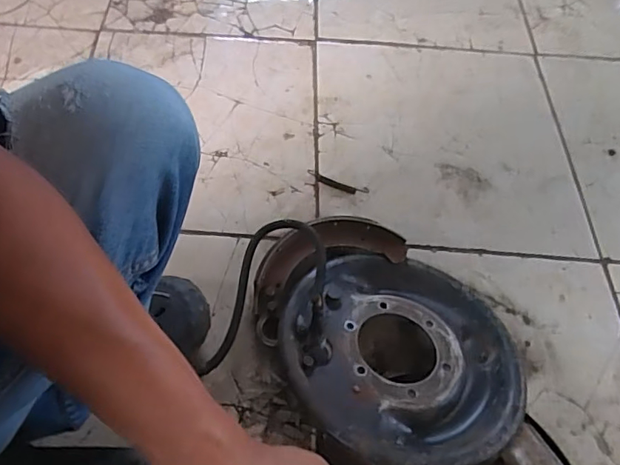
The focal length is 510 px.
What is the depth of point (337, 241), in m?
0.685
